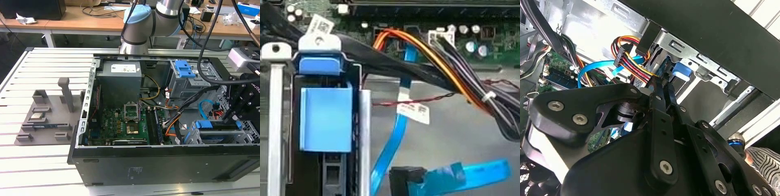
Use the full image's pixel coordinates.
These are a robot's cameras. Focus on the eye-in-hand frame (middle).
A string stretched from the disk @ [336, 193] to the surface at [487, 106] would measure 13.0 cm.
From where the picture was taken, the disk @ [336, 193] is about 16.6 cm away.
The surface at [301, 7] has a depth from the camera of 30.1 cm.
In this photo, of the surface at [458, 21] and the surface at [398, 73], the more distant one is the surface at [458, 21].
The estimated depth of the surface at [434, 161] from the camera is 32.9 cm.
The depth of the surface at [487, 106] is 26.1 cm.
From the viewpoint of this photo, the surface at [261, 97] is 30.6 cm away.
